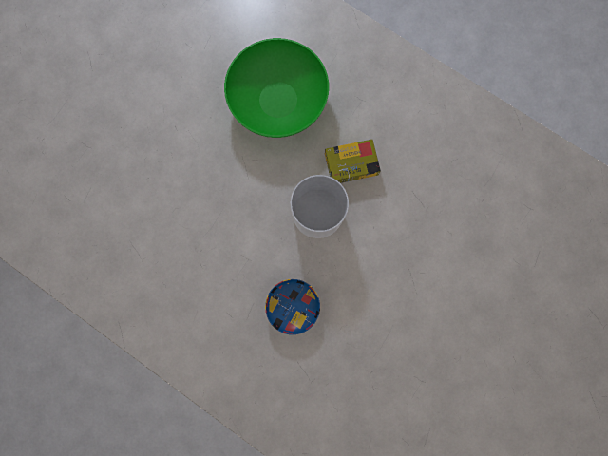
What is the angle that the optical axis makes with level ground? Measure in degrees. 81
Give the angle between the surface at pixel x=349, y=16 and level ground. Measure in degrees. 0
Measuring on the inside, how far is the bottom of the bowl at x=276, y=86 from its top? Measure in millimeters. 55
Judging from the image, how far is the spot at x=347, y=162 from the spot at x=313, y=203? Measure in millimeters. 98
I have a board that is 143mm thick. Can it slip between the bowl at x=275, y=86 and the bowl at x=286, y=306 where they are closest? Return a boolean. True
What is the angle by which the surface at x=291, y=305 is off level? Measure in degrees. 0
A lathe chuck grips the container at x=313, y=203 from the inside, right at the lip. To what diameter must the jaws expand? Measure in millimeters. 92
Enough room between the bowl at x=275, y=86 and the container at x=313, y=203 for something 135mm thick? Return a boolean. False
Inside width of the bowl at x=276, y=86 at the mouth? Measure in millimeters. 185
